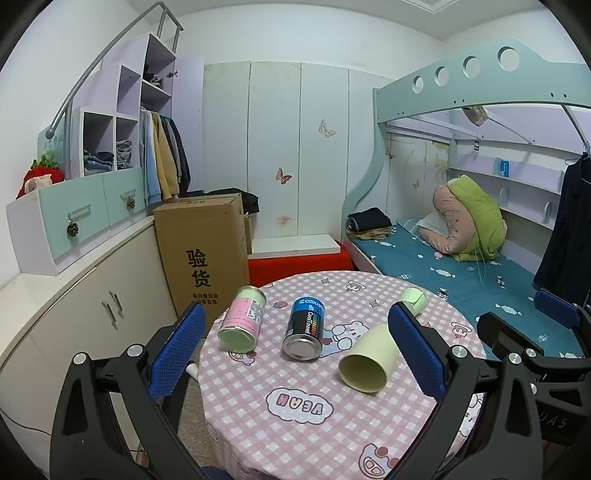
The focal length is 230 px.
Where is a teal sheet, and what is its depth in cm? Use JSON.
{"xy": [480, 281], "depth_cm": 100.8}
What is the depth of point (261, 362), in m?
0.351
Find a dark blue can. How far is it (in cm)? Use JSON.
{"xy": [306, 329], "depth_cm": 34.6}
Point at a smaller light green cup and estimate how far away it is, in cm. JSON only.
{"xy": [416, 300], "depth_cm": 41.4}
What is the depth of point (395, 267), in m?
1.253
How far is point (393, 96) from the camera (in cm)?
129.3
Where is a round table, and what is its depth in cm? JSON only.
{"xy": [296, 436], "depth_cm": 21.8}
